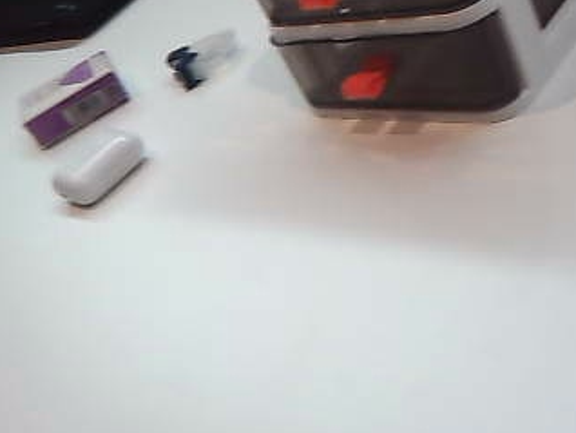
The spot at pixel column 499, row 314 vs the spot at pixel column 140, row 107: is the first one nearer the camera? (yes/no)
Yes.
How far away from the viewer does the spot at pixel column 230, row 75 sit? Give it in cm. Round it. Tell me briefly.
The spot at pixel column 230, row 75 sits about 54cm away.
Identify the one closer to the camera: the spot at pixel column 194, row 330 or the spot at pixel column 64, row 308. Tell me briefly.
The spot at pixel column 194, row 330 is the nearer one.
